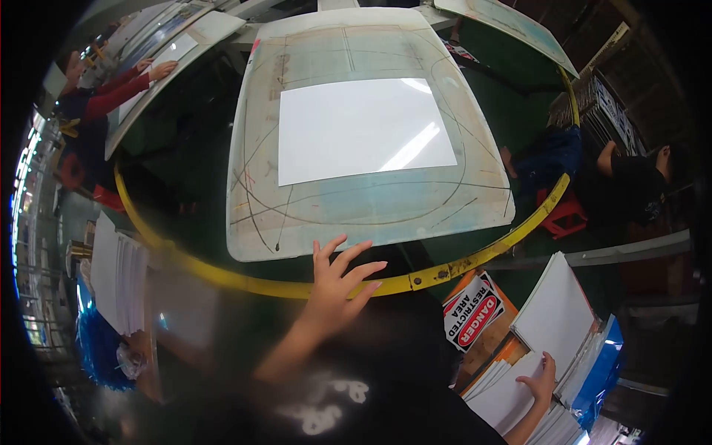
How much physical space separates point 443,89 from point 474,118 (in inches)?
4.18

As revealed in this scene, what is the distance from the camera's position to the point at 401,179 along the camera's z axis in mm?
409

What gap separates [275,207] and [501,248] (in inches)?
22.51

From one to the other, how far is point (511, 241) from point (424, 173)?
0.361 meters

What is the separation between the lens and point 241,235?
0.390m

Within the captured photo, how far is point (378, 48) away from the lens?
0.486 m

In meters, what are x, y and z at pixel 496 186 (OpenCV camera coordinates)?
(0.287, -0.083, 0.412)

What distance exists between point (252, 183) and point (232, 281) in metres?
0.215

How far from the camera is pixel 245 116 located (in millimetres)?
443

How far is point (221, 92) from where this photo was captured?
1.010 metres

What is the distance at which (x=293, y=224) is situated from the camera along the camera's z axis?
396 millimetres

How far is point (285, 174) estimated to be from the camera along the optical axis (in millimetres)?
622

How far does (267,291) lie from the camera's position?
1.433ft

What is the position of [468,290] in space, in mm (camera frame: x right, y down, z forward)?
(577, 340, 1092)

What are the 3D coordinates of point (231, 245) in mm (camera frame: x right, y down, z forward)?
(-247, 37, 384)

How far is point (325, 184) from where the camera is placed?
0.407m
